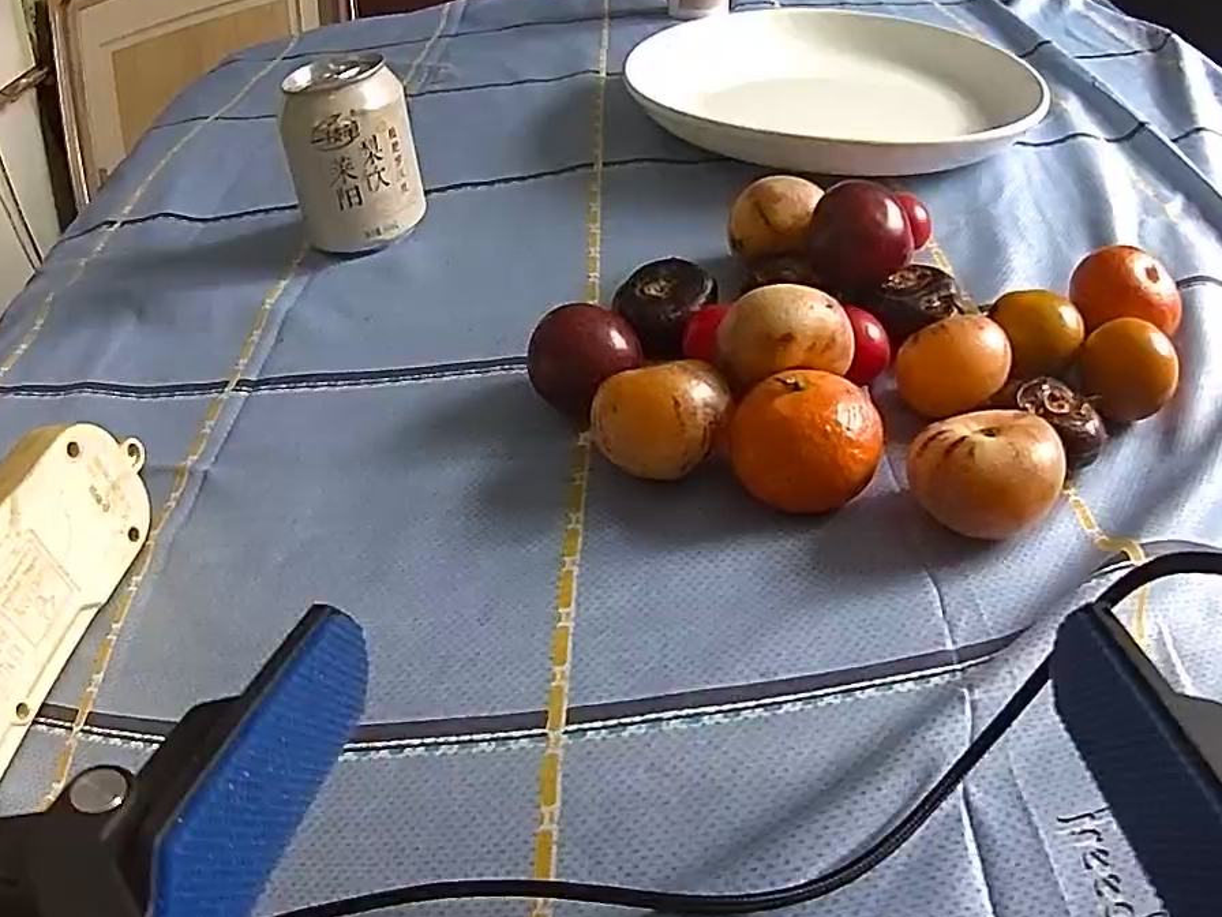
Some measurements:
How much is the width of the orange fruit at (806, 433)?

46mm

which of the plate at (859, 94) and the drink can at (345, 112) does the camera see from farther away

The plate

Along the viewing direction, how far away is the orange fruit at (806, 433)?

241mm

